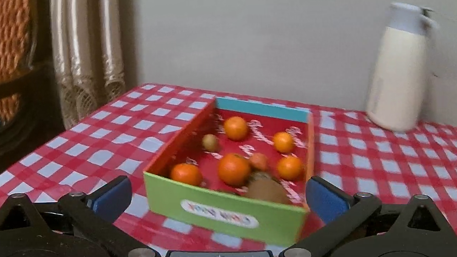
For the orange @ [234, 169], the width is 1.6in.
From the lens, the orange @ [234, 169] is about 12.4in away.
